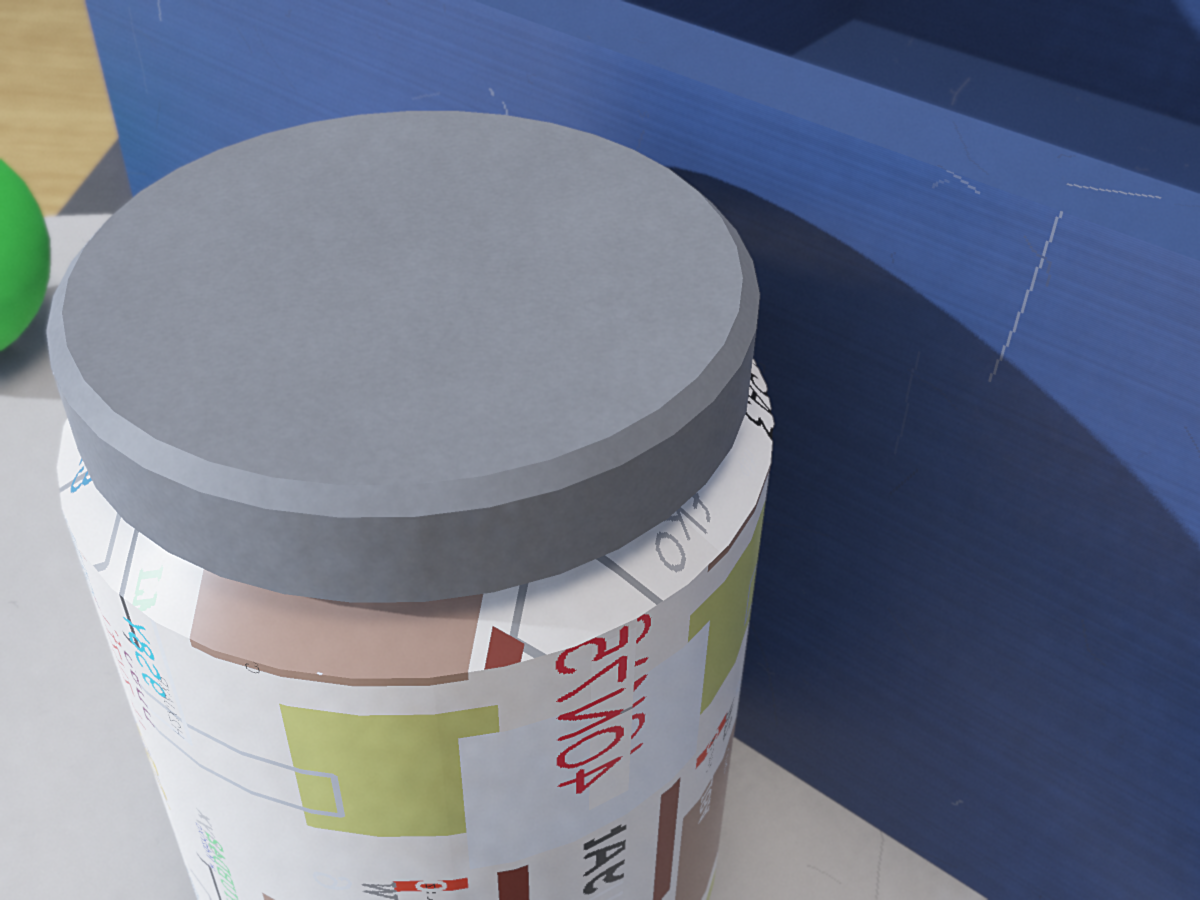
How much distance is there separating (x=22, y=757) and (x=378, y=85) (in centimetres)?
13.2

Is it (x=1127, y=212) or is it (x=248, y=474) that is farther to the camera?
(x=1127, y=212)

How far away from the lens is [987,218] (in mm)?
149

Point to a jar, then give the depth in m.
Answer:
(422,507), 0.115 m

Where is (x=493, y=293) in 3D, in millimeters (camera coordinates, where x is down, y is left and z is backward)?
(-17, 11, -138)

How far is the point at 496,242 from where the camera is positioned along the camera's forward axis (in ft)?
0.479

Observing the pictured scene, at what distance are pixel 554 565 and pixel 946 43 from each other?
38.4 cm

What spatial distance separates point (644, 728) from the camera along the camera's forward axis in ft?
0.474

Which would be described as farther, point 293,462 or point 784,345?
point 784,345

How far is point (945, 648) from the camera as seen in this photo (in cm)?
18.9

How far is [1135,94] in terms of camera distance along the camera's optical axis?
1.380 ft

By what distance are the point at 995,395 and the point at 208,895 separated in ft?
0.397

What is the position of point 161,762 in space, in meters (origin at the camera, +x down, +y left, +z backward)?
(0.037, 0.052, -0.156)

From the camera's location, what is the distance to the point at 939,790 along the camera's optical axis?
0.206 m

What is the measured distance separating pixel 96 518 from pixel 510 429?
4.8cm

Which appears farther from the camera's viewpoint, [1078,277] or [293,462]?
[1078,277]

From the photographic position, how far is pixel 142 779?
0.227m

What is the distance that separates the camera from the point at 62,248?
354 mm
